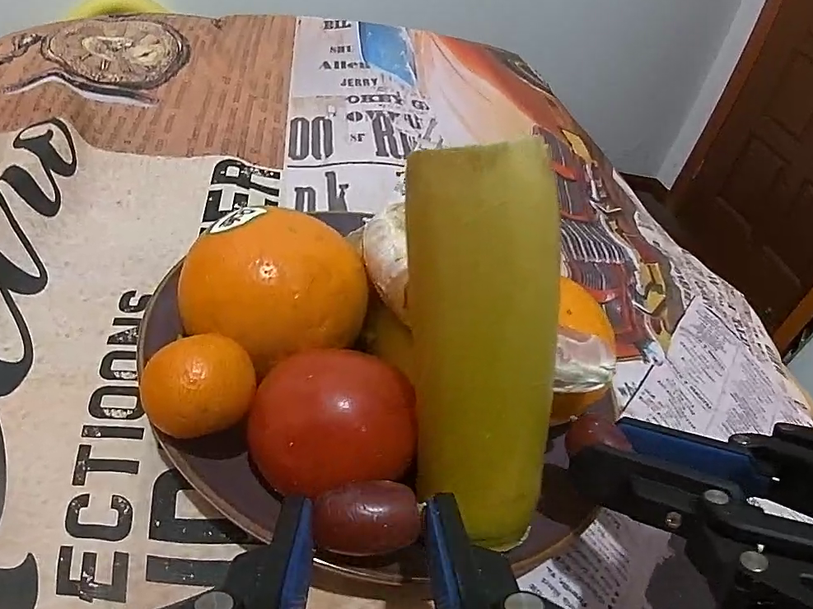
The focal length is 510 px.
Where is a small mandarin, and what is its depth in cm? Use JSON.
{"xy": [198, 386], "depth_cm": 13.0}
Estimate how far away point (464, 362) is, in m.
0.114
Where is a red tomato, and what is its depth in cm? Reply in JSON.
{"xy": [332, 423], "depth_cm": 12.9}
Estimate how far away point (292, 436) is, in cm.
12.9
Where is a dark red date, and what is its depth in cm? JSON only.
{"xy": [366, 515], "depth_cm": 11.9}
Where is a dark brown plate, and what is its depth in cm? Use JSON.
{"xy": [230, 477], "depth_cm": 13.9}
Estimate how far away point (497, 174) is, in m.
0.096
